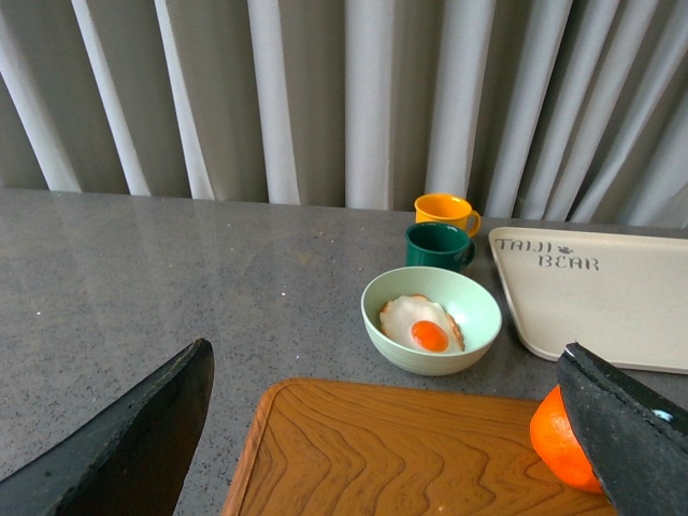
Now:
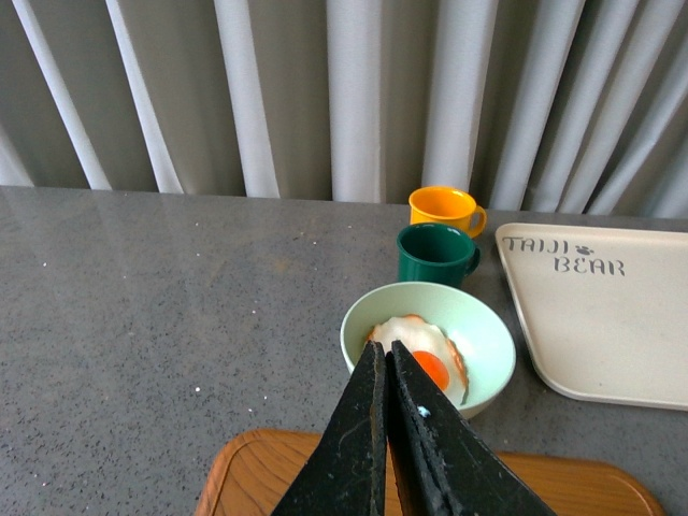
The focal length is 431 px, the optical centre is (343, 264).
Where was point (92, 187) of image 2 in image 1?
[133, 193]
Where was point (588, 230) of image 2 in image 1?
[569, 234]
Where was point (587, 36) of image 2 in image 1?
[564, 69]
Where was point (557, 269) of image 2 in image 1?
[541, 264]
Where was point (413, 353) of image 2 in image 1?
[419, 321]
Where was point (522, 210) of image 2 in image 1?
[513, 217]
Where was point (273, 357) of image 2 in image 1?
[302, 327]
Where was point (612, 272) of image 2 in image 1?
[588, 267]
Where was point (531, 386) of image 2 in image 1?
[516, 352]
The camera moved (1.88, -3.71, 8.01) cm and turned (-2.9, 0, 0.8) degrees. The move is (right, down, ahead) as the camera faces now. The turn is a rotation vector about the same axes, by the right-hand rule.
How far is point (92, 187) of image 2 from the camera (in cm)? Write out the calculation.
Same point in image 1: (133, 193)
Lens distortion: small
Without the rotation = (133, 193) rotated by (2.9, 0, -0.8) degrees = (130, 173)
Parallax in x = 130 − 92 = 38 px
Pixels from centre = 130 − 343 = -213 px
Depth = (focal length × move right − pixels from centre × move ahead) / parallax = (431 × 1.88 − (-213) × 8.01) / 38 = (810.28 − (-1706.13)) / 38 = 2516.41 / 38 = 66.2 cm
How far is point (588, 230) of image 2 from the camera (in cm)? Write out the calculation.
Same point in image 1: (569, 234)
Lens distortion: small
Without the rotation = (569, 234) rotated by (2.9, 0, -0.8) degrees = (570, 209)
Parallax in y = 209 − 230 = -21 px
Pixels from centre = 209 − 264 = -55 px
Depth = (focal length × move down − pixels from centre × move ahead) / parallax = (431 × (-3.71) − (-55) × 8.01) / (-21) = (-1599.01 − (-440.55)) / (-21) = -1158.46 / (-21) = 55.2 cm
